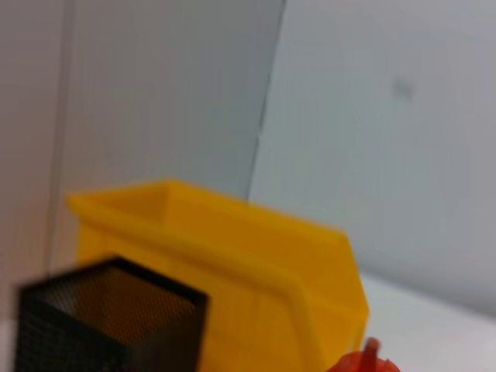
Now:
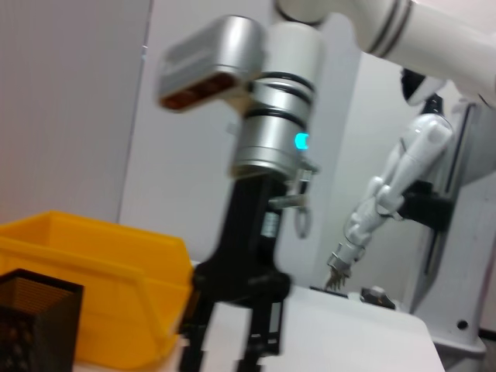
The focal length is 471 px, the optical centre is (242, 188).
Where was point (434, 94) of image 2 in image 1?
out of view
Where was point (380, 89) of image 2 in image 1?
out of view
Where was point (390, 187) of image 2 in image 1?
out of view
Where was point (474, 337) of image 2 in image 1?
out of view
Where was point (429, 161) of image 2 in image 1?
out of view
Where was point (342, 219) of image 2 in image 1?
out of view
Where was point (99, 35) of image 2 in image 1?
out of view
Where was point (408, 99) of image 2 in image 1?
out of view
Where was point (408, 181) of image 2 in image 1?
out of view
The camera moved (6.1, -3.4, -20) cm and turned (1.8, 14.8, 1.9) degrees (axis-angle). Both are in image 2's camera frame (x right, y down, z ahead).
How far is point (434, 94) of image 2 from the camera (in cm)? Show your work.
In image 1: out of view, so can't triangulate
Estimated depth: about 200.0 cm
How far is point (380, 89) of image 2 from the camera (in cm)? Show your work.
In image 1: out of view, so can't triangulate
Estimated depth: about 248.1 cm
